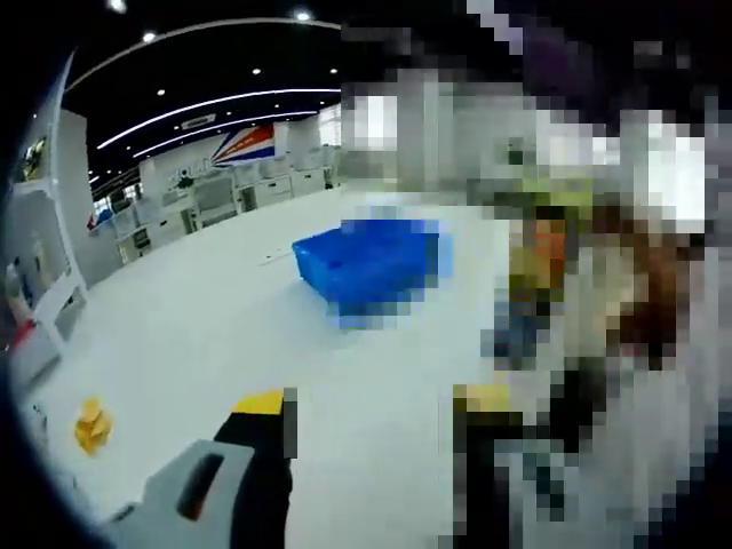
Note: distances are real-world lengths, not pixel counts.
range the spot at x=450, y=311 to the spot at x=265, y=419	32 cm
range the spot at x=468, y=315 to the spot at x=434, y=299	6 cm
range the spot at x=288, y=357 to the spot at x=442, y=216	62 cm
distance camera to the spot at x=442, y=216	73 cm
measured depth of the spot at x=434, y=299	38 cm
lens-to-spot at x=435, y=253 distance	44 cm
